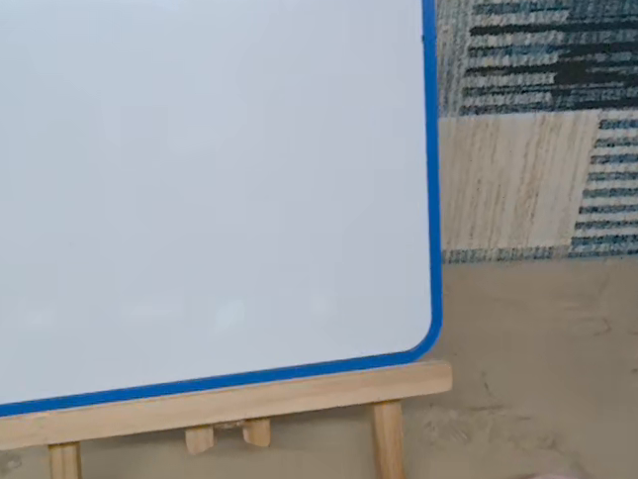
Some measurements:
Are the camera and point (184, 119) separated by more than 0.2m?
Answer: yes
Taking depth into account, what's the distance between point (184, 119) and point (150, 327)? Give it in m. Just the number.
Answer: 0.092
How far is it from point (140, 259) over to point (78, 474)? Give it in m. Just the number.
Answer: 0.113
What depth does the camera see point (244, 333) at? Give it in m. Just the number.
Answer: 0.322
Distance of point (140, 259) from camera < 0.6m?
Answer: yes
distance from camera to point (78, 474)? Give it in m. Just the number.
Answer: 0.323
